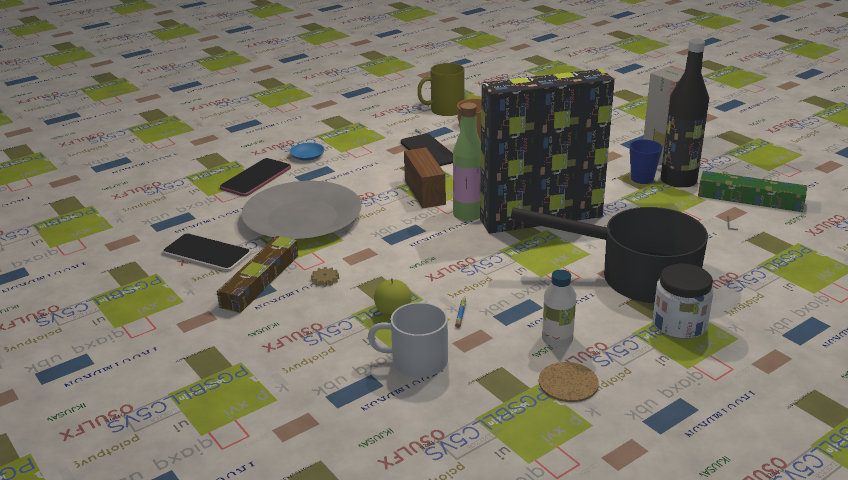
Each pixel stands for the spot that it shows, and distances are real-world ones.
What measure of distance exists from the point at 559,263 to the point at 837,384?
0.51 m

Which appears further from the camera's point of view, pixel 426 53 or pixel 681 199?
pixel 426 53

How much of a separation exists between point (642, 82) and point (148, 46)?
4.674 feet

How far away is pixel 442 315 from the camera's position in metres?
1.47

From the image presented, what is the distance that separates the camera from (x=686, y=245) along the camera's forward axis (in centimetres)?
169.1

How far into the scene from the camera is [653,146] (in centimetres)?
197.9

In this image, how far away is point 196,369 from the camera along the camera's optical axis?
1.48 m

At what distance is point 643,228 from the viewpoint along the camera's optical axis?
1716 millimetres

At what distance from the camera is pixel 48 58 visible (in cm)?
270.9

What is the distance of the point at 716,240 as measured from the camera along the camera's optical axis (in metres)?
1.77

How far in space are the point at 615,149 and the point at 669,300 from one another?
0.70 m

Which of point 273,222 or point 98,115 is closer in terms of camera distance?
point 273,222

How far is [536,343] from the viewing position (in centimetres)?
151.6

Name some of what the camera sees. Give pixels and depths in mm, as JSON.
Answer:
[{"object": "mug", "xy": [445, 88], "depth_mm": 2261}]

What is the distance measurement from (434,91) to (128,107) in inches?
30.68

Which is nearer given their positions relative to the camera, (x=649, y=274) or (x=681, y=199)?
(x=649, y=274)

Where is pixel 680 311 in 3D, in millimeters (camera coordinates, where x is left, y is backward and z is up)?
(-403, -1486, -112)

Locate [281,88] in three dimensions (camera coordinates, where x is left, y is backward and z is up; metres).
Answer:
(0.373, -2.475, 0.397)
